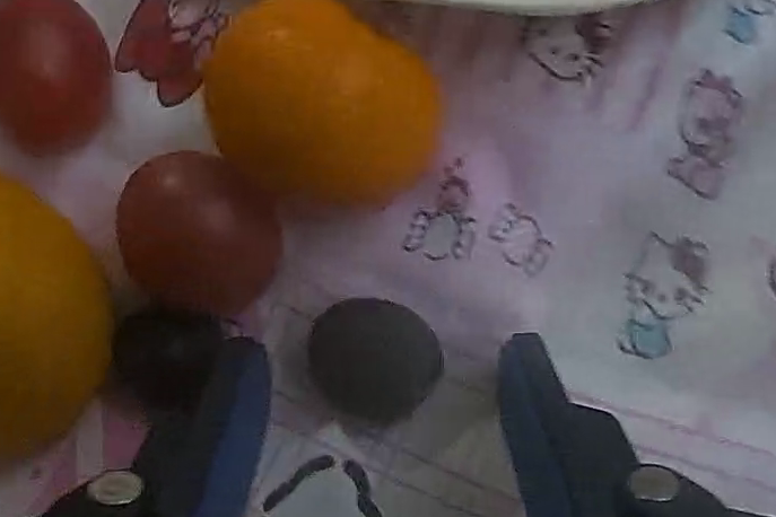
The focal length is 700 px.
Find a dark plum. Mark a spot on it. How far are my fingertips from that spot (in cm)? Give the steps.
Where the fingertips would meet: at (390, 373), depth ≈ 12.9 cm
Dark plum: at (374, 356), depth ≈ 12.5 cm
Forward = object depth − fingertip depth = 12.5 − 12.9 = -0.4 cm
Right of the fingertips ≈ -0.3 cm
Down from the fingertips ≈ -0.5 cm
Distance = √(forward² + right² + down²) = √((-0.4)² + (-0.3)² + (-0.5)²) = 0.7 cm
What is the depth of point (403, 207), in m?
0.14
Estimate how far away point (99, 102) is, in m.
0.15
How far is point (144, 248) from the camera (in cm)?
12.1
